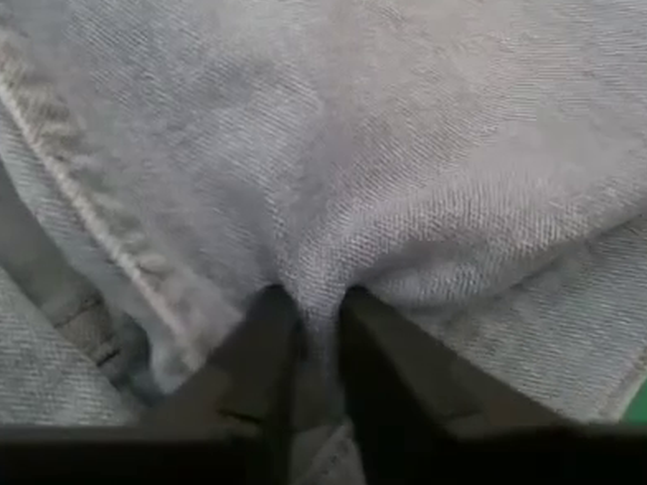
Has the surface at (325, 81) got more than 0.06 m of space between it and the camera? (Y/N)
Y.
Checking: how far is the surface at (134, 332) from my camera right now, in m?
It's 0.102 m away.
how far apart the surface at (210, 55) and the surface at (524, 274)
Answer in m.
It's about 0.080 m.
